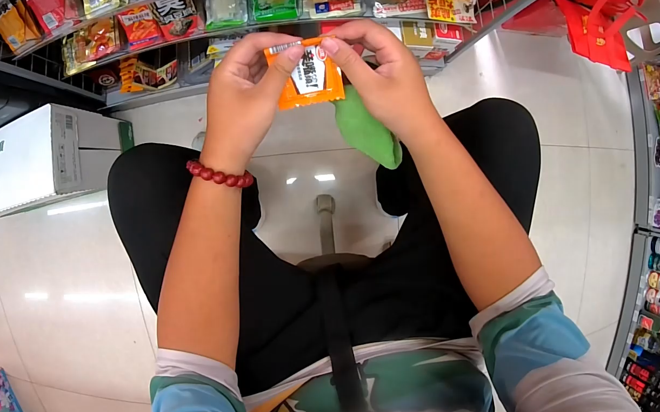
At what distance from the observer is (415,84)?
0.965 feet

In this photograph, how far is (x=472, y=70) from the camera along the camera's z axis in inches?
35.89

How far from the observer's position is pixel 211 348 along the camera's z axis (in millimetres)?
309

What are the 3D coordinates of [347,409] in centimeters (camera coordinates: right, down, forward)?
(1.9, 23.2, 32.7)

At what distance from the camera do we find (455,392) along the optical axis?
1.131ft

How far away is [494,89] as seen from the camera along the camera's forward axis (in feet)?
3.041

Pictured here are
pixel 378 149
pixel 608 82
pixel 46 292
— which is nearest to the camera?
pixel 378 149

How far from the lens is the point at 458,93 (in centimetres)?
92.8

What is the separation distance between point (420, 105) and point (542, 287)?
9.42 inches

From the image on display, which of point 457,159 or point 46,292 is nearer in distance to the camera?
point 457,159

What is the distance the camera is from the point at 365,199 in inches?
35.29

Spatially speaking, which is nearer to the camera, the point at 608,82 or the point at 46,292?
the point at 46,292

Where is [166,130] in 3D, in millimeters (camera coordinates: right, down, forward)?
(-480, -227, 878)

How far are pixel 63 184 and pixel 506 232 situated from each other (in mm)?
741

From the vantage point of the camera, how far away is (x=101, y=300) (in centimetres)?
84.8

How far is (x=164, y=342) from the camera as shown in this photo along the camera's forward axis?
30.4 cm

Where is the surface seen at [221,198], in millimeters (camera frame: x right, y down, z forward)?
(-101, -8, 299)

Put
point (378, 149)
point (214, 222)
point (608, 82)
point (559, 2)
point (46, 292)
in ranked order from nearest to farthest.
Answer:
point (214, 222) → point (378, 149) → point (559, 2) → point (46, 292) → point (608, 82)

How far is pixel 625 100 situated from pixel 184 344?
1.789 m

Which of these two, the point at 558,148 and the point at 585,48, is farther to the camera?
the point at 558,148

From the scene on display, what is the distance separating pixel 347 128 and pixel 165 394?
1.134 ft

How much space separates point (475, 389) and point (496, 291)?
0.491 ft

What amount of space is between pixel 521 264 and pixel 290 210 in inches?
26.04
